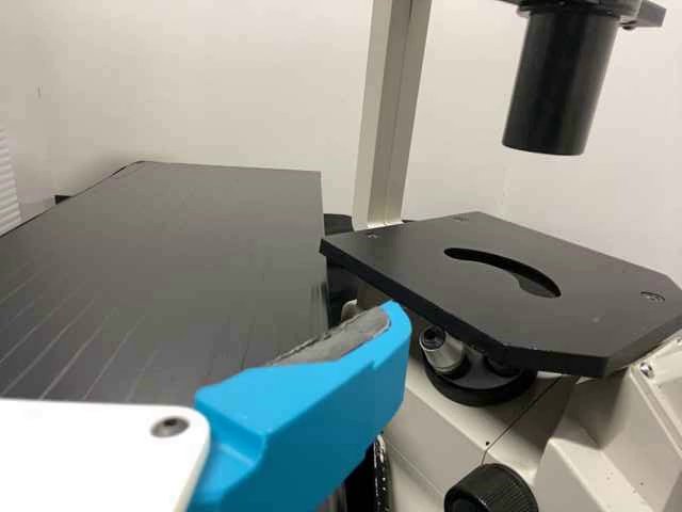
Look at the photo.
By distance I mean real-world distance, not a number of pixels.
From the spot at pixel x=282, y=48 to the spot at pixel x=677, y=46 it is 73.3 cm.
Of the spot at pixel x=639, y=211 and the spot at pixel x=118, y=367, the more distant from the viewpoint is the spot at pixel x=639, y=211.
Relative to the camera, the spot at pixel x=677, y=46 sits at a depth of 87.3 cm.
